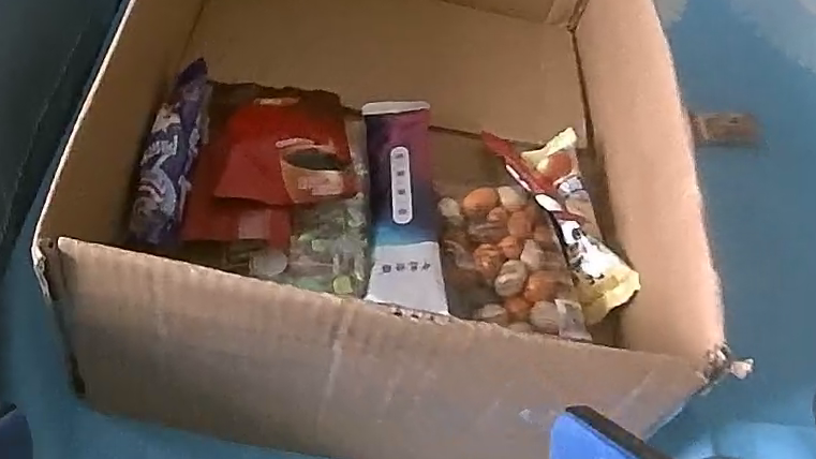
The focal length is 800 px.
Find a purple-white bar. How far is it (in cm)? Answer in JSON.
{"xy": [401, 211], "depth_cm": 41.0}
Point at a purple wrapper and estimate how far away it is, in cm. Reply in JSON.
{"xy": [168, 158], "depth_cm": 41.8}
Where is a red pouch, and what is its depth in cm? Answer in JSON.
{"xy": [276, 168], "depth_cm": 41.9}
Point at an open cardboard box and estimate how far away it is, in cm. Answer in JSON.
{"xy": [319, 361], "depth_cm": 31.9}
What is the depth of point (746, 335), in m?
0.446
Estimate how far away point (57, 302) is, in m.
0.318
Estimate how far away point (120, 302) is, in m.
0.311
